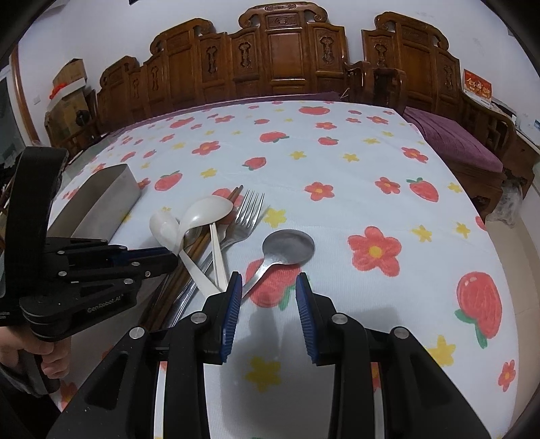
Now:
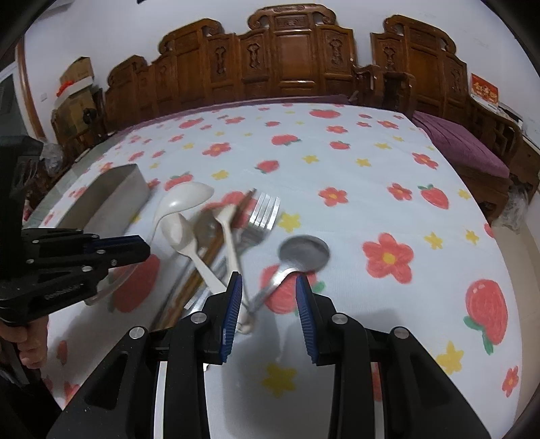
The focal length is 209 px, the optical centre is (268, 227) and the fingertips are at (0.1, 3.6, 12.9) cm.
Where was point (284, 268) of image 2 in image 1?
[268, 263]
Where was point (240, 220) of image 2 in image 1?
[227, 217]
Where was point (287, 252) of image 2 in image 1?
[271, 246]
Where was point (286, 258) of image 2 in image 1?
[270, 252]
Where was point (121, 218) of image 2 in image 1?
[112, 218]
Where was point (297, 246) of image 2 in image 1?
[282, 240]
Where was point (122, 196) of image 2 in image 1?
[113, 196]
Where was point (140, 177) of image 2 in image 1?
[131, 177]
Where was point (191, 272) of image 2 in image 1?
[179, 269]
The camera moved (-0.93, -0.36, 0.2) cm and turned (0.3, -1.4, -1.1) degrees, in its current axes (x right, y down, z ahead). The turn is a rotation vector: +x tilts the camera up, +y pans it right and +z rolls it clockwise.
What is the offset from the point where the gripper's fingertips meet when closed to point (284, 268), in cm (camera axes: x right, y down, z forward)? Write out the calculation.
In image 1: (268, 263)
Lens distortion: small
With the camera's turn undone = (268, 263) rotated by (-0.3, 1.4, 1.1) degrees = (272, 264)
Disparity in x = 272 − 284 = -12 px
Pixels from centre = 272 − 268 = 4 px
Depth = (focal length × move right − pixels from centre × move ahead) / disparity = (209 × (-0.93) − 4 × 0.2) / (-12) = (-194.37 − 0.8) / (-12) = -195.17 / (-12) = 16.3 cm
Right of the camera = (x − centre x) × depth / focal length = (284 − 268) × 16.3 / 209 = 1.2 cm
Down from the camera = (y − centre y) × depth / focal length = (268 − 227) × 16.3 / 209 = 3.2 cm
From the fingertips = (right, down, depth) − fingertips = (1.2, 3.2, 16.3) − (0.1, 3.6, 12.9) = (1.1, -0.4, 3.4) cm
Between the fingers? no
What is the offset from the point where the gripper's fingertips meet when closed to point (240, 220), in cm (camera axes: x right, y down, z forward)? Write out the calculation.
In image 1: (227, 217)
Lens distortion: small
With the camera's turn undone = (227, 217) rotated by (-0.3, 1.4, 1.1) degrees = (232, 217)
Disparity in x = 232 − 240 = -8 px, too small to triangulate
Depth ≈ 22.7 cm
Right of the camera = (x − centre x) × depth / focal length = (240 − 268) × 22.7 / 209 = -3.0 cm
Down from the camera = (y − centre y) × depth / focal length = (220 − 227) × 22.7 / 209 = -0.8 cm
From the fingertips = (right, down, depth) − fingertips = (-3.0, -0.8, 22.7) − (0.1, 3.6, 12.9) = (-3.1, -4.4, 9.8) cm
Between the fingers? no
